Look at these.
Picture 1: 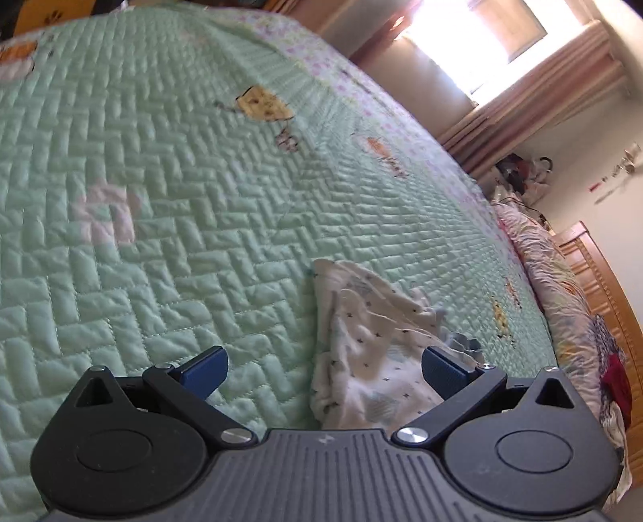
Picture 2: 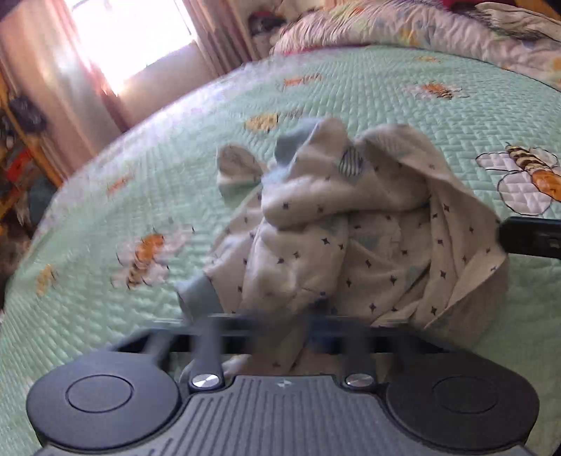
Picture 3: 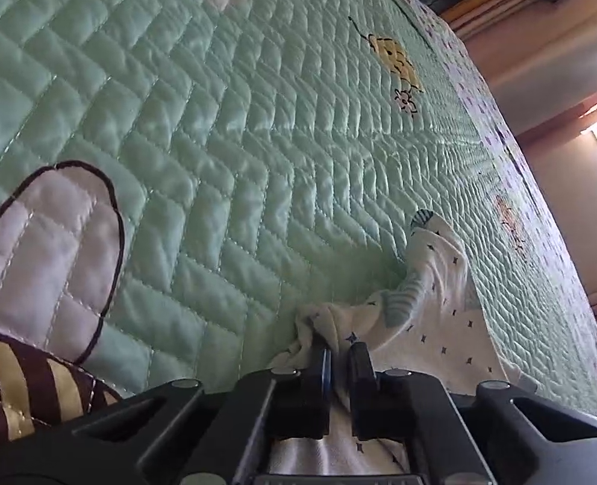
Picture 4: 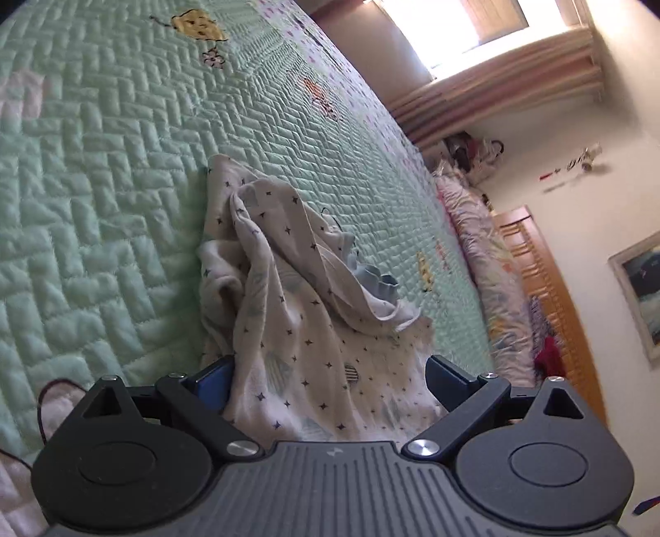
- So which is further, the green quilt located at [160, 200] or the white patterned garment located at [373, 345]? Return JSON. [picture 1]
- {"value": "white patterned garment"}
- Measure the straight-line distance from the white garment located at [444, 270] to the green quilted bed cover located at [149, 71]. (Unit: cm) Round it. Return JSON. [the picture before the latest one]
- {"value_cm": 17}
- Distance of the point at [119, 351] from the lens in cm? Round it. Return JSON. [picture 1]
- {"value_cm": 12}
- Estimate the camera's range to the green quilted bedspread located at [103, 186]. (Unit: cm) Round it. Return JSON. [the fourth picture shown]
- {"value_cm": 13}
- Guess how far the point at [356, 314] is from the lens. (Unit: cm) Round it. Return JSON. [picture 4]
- {"value_cm": 26}
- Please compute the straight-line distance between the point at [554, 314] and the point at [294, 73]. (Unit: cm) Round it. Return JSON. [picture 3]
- {"value_cm": 59}
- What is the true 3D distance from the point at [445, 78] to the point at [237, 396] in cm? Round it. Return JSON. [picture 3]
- {"value_cm": 73}
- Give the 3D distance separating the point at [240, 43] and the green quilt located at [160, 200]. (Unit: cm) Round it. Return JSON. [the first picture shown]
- {"value_cm": 46}
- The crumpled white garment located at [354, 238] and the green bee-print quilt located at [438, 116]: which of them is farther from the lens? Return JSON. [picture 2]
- {"value": "green bee-print quilt"}
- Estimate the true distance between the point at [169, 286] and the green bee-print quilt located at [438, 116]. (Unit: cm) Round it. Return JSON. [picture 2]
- {"value_cm": 44}
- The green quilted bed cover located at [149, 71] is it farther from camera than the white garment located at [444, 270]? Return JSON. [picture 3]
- {"value": false}
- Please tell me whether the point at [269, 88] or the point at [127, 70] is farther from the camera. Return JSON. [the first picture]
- {"value": "point at [269, 88]"}
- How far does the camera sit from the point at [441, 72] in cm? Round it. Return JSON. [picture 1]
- {"value_cm": 176}
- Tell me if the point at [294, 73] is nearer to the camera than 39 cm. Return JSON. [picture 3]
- {"value": true}
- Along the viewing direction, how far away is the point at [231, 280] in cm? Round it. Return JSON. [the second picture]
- {"value_cm": 18}
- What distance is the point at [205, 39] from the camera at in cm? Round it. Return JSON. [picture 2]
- {"value_cm": 171}
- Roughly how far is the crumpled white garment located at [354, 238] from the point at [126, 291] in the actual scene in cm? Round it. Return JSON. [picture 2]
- {"value_cm": 27}
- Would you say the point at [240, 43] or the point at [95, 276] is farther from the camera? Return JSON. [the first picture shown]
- {"value": "point at [240, 43]"}
